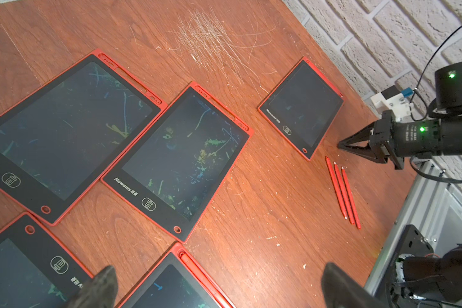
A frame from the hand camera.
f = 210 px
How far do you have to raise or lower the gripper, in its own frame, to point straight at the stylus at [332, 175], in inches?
5.6 in down

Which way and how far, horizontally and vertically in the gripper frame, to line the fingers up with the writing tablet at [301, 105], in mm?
174 mm right, then 34 mm down

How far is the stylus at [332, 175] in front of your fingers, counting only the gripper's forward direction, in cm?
29.0 cm

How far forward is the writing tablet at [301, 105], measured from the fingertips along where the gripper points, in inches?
15.2 in

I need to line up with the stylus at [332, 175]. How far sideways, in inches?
8.7 in right

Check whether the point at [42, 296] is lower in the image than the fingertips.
yes

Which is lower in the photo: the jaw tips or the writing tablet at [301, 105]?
the jaw tips

